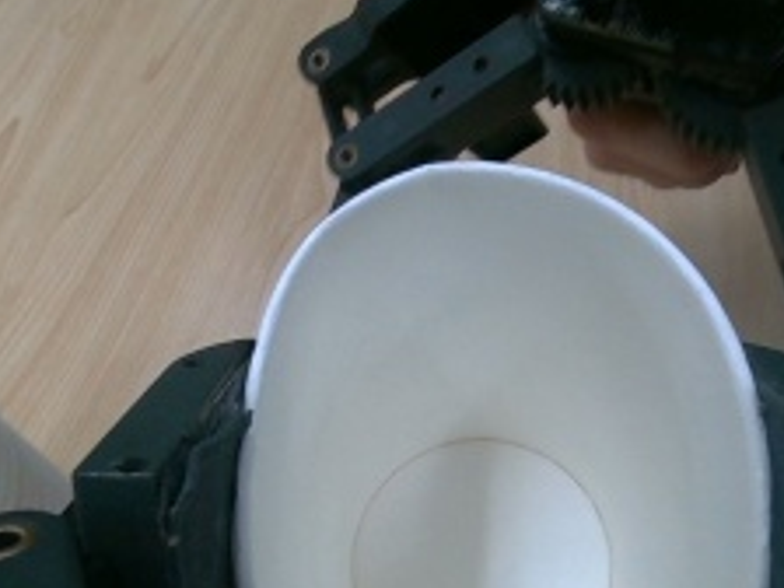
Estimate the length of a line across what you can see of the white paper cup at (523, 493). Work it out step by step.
Real span ≈ 5.9 cm
Endpoints: (239, 493), (764, 493)
Span in the image = 764 − 239 = 525 px
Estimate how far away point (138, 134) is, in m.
0.349
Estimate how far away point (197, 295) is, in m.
0.299
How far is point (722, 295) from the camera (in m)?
0.288
